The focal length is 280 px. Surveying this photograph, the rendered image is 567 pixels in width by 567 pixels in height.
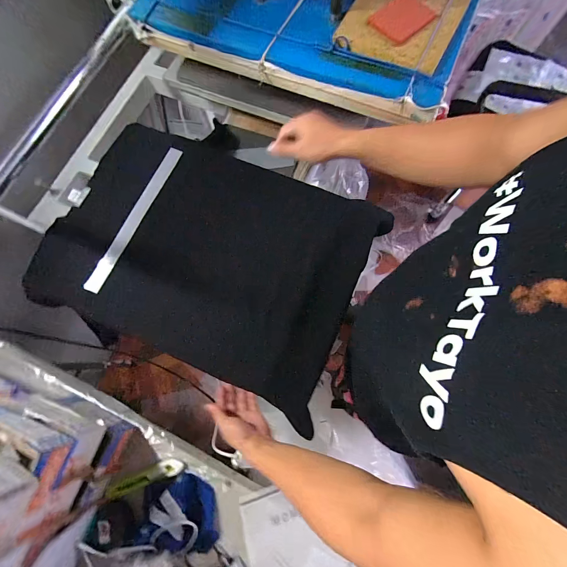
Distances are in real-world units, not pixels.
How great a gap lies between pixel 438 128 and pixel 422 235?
1.269 meters

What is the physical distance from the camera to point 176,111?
1116 mm

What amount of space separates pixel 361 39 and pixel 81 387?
900 mm

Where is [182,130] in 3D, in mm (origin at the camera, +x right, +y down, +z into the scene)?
(-431, -653, 1206)

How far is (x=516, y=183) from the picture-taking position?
0.238 metres

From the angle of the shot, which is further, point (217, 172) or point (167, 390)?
point (167, 390)

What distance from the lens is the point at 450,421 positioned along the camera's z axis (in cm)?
20.3

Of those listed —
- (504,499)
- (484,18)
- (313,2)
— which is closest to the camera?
(504,499)

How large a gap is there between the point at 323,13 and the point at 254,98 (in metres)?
0.198

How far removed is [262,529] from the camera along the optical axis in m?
0.538

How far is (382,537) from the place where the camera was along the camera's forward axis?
0.273m

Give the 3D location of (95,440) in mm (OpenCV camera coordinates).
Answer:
(-324, 271, 487)

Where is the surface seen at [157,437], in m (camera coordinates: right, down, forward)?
(-0.264, 0.325, 0.594)

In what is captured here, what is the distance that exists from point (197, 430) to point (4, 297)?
0.891 meters

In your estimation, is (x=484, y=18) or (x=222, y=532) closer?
(x=222, y=532)

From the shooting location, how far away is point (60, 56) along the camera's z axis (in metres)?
0.811

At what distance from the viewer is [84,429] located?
474mm

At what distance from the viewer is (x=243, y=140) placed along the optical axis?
2.347 feet

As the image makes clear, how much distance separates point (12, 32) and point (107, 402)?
96.8 cm

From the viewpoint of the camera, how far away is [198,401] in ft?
4.461

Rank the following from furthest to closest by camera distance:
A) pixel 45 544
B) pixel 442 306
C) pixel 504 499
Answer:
pixel 45 544 → pixel 442 306 → pixel 504 499

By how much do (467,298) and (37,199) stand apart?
92.1 centimetres

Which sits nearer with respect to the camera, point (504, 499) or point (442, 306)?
point (504, 499)
